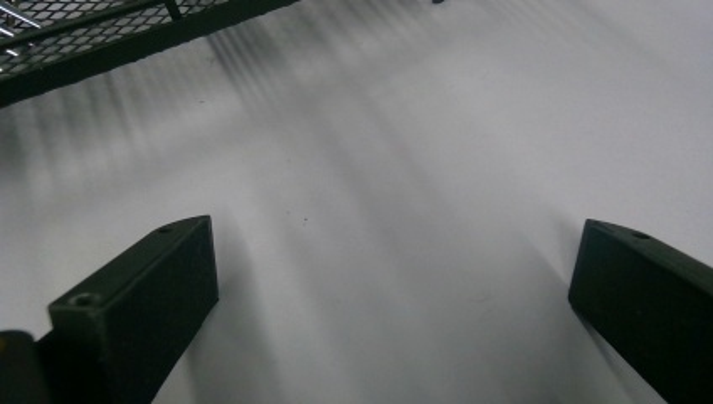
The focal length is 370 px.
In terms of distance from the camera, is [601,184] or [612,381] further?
[601,184]

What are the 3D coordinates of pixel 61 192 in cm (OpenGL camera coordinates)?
(-8.9, 0.3, -11.0)

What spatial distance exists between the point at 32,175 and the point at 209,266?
7.7 cm

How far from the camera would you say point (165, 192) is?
0.110 meters

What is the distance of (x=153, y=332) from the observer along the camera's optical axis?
6.3 cm

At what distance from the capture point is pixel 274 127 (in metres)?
0.120

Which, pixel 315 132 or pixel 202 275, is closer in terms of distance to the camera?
pixel 202 275

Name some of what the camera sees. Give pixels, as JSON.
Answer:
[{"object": "basket", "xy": [103, 34]}]

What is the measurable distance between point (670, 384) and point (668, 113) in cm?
10.3

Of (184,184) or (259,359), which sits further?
(184,184)

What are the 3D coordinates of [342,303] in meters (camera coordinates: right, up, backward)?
(-0.003, -0.026, -0.095)

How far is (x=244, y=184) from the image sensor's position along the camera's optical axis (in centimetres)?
11.1

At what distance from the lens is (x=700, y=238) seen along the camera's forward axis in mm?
104

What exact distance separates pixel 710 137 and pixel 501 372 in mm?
107

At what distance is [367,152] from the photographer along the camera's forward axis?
116 millimetres

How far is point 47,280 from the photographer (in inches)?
3.85

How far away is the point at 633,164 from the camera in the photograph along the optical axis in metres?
0.115

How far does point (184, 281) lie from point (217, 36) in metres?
0.106
